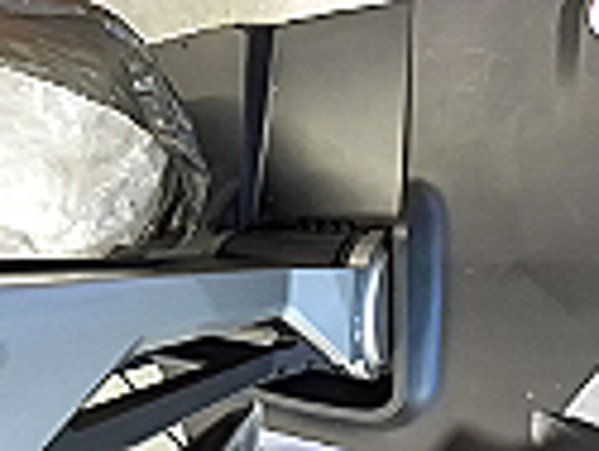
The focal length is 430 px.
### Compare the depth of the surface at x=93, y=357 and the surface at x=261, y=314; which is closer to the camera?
The surface at x=93, y=357

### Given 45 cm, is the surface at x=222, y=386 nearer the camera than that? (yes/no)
Yes

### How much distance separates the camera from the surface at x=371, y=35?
Approximately 44.8 cm

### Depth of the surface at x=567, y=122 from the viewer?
Approximately 34.3 cm

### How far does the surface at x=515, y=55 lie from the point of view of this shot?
Approximately 36.0 cm

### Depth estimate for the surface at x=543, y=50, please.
Approximately 34.8 cm

